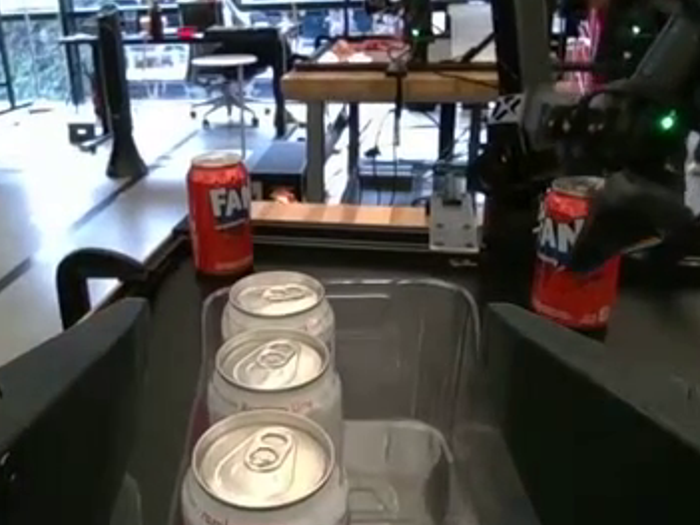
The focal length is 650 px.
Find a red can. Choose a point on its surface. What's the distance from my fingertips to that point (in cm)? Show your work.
Where the fingertips would meet: at (319, 335), depth ≈ 11.0 cm
Red can: at (220, 174), depth ≈ 65.9 cm
Ahead = object depth - fingertip depth = 65.9 - 11.0 = 54.9 cm
Right of the fingertips ≈ -5.0 cm
Down from the fingertips ≈ -6.7 cm
Straight-line distance = √(ahead² + right² + down²) = √(54.9² + (-5.0)² + (-6.7)²) = 55.5 cm
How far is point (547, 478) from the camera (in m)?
0.09
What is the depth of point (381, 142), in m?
3.23
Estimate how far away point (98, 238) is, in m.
3.00
